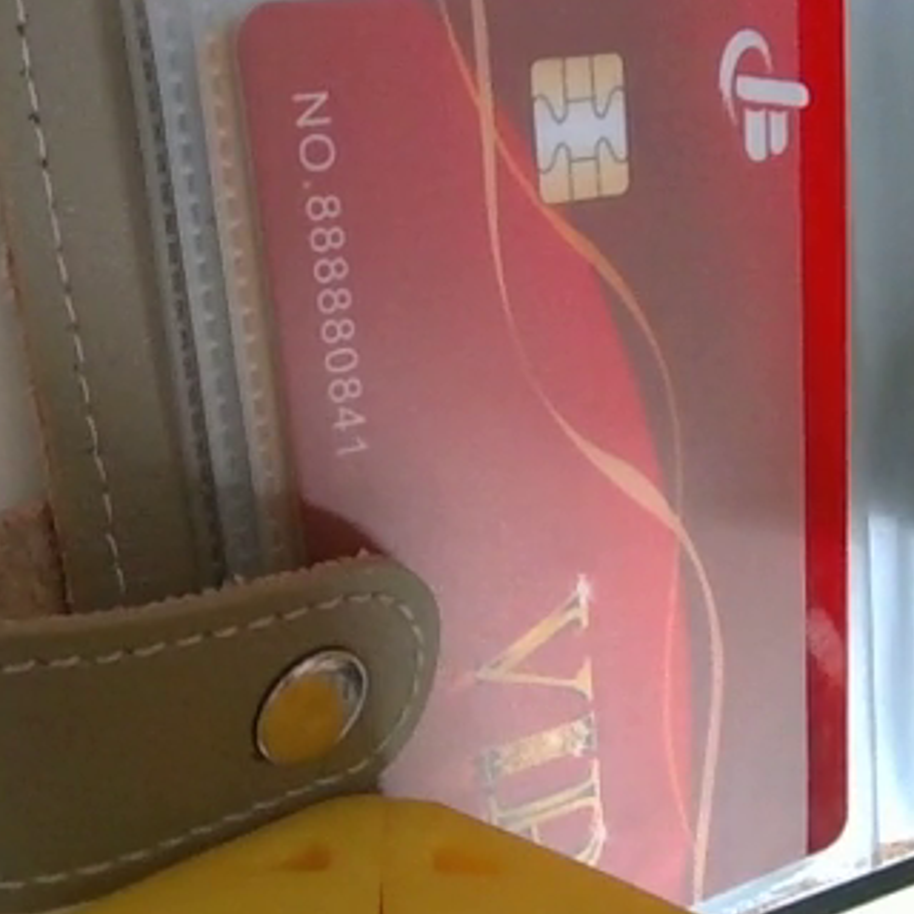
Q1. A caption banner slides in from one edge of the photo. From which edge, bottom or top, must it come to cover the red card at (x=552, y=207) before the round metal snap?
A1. Top.

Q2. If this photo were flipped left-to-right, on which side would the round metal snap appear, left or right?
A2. Right.

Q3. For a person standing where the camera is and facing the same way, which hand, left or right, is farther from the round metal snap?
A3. Right.

